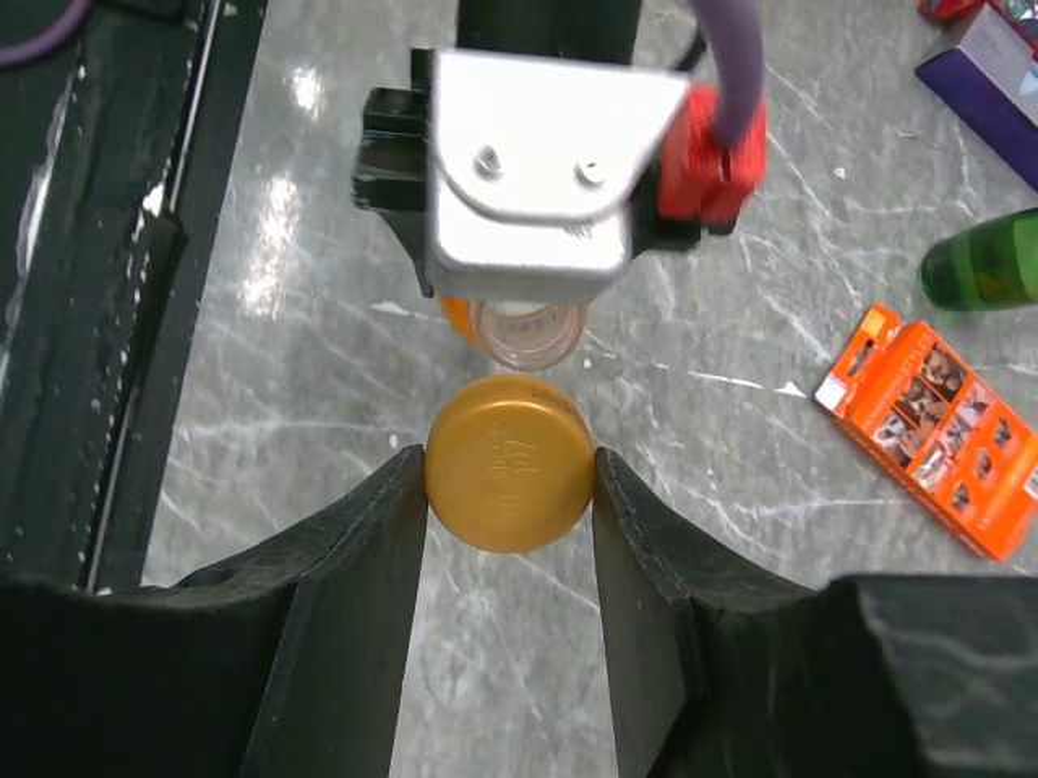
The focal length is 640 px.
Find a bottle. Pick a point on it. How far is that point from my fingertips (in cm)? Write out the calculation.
Where the fingertips would meet: at (508, 464), depth ≈ 14.9 cm
Bottle: at (982, 268), depth ≈ 45.8 cm
Forward = object depth - fingertip depth = 45.8 - 14.9 = 30.9 cm
Right of the fingertips ≈ 33.2 cm
Down from the fingertips ≈ -10.3 cm
Distance = √(forward² + right² + down²) = √(30.9² + 33.2² + (-10.3)²) = 46.5 cm
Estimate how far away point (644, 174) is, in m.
0.14
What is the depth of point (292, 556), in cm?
8.4
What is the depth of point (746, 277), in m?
0.48
